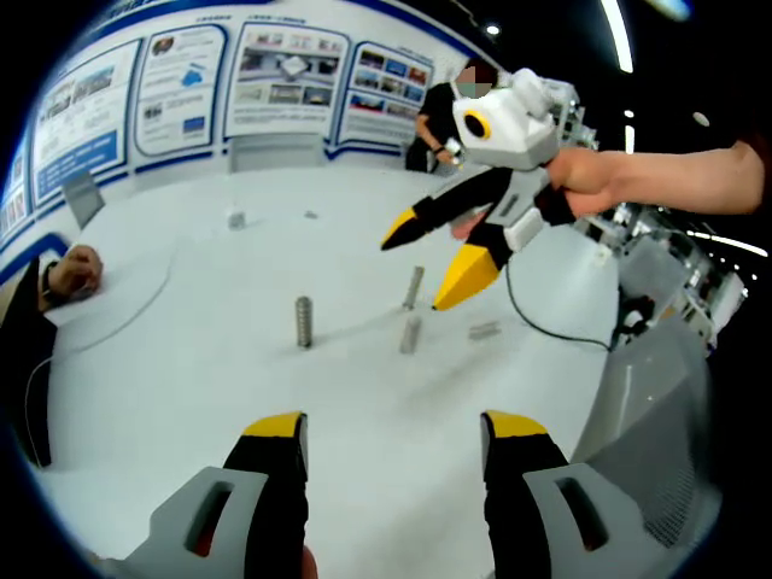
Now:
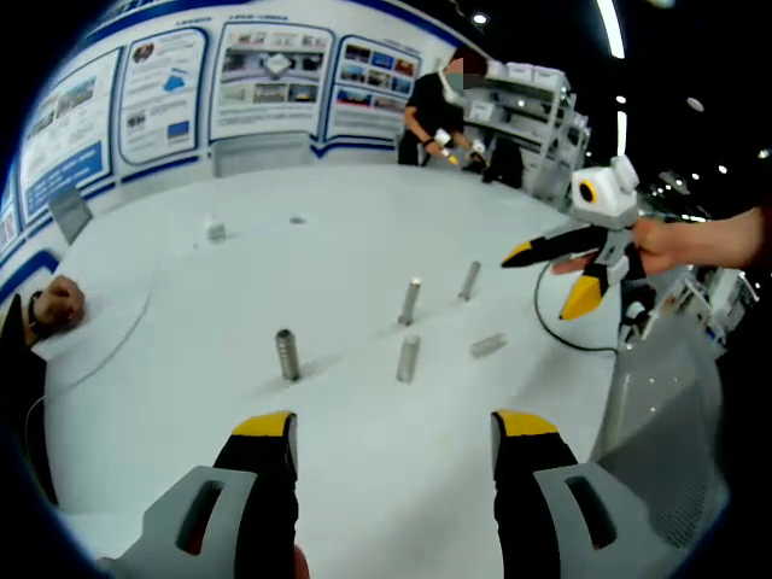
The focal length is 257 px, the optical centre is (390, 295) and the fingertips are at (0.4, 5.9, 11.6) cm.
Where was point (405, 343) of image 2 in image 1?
[408, 324]
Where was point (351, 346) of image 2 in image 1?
[360, 324]
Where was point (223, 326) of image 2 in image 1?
[241, 299]
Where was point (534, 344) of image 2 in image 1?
[527, 333]
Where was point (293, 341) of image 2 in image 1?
[311, 309]
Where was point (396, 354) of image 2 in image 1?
[399, 333]
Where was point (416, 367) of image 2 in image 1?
[417, 347]
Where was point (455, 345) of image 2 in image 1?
[454, 328]
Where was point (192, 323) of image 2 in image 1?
[210, 297]
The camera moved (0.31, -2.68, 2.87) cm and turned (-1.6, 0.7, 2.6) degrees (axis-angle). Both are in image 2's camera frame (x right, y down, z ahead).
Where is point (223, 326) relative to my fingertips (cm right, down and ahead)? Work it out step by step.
Same point in image 1: (241, 299)
Lens distortion: too large to triangulate
Depth by eye: about 23.8 cm
Right of the camera: about -18.4 cm
Down from the camera: about 3.4 cm
Offset = (right, down, depth) - fingertips = (-18.4, 3.4, 23.8) - (0.4, 5.9, 11.6) = (-18.8, -2.5, 12.2) cm
Between the fingers? no
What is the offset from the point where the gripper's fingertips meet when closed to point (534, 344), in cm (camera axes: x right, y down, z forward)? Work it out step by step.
Same point in image 1: (527, 333)
Lens distortion: too large to triangulate
Depth by eye: about 30.1 cm
Right of the camera: about 19.4 cm
Down from the camera: about 6.5 cm
Offset = (right, down, depth) - fingertips = (19.4, 6.5, 30.1) - (0.4, 5.9, 11.6) = (19.0, 0.6, 18.5) cm
Between the fingers? no
